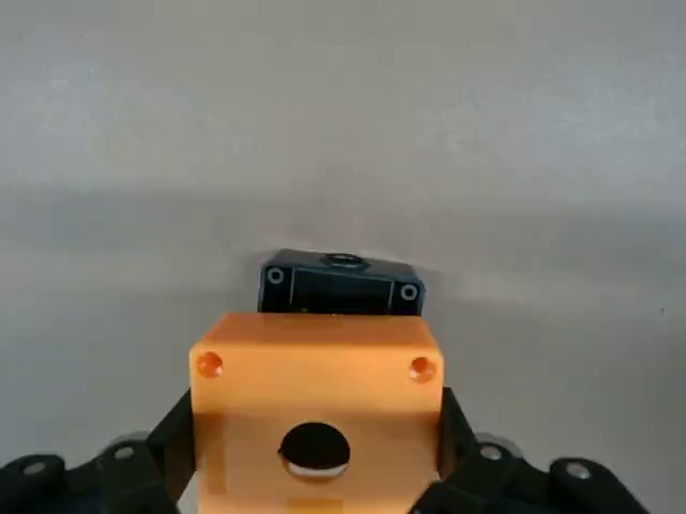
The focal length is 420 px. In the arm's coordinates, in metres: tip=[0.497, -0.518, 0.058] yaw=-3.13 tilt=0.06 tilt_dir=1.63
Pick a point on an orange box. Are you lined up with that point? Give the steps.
Orange box: at (270, 374)
Where the gripper would land: (322, 397)
Offset right in the picture ≈ -0.013 m
Offset up in the picture ≈ 0.023 m
Picture right, in the arm's axes = (cos(yaw), sin(yaw)) = (cos(-3.13), sin(-3.13)) = (-1.000, -0.012)
Picture up, in the arm's axes = (-sin(yaw), cos(yaw)) = (0.012, -1.000)
Move = offset right × picture right + offset up × picture up = -0.013 × (-1.000, -0.012) + 0.023 × (0.012, -1.000) = (0.013, -0.023) m
Target = tip + move = (0.497, -0.518) + (0.013, -0.023) = (0.510, -0.541) m
Length of the move = √(0.013² + (-0.023)²) = 0.026 m
Lined up (within 0.02 m)? 0.026 ≥ 0.02, so no
